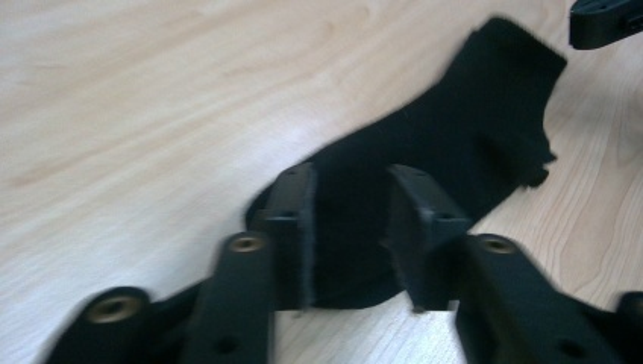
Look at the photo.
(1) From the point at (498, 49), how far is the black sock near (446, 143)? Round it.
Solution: Around 0.11 m.
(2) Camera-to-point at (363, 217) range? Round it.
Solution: It's about 0.17 m away.
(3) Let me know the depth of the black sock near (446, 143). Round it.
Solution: The depth is 0.20 m.
